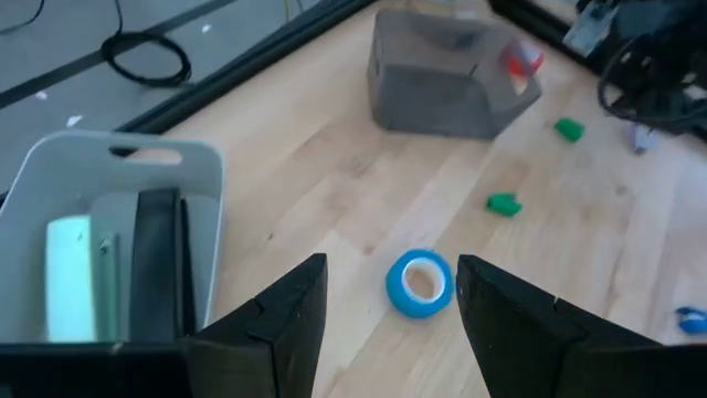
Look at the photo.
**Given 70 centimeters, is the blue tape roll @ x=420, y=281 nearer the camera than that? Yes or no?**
Yes

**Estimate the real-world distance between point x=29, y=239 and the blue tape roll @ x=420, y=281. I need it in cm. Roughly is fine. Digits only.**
32

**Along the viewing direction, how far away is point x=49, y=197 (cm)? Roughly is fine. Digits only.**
28

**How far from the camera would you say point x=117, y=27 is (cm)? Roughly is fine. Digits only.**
163

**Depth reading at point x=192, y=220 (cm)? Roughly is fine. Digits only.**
34

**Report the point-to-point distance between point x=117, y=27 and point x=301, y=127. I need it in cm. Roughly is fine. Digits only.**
174

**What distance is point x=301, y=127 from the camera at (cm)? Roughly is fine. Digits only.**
43

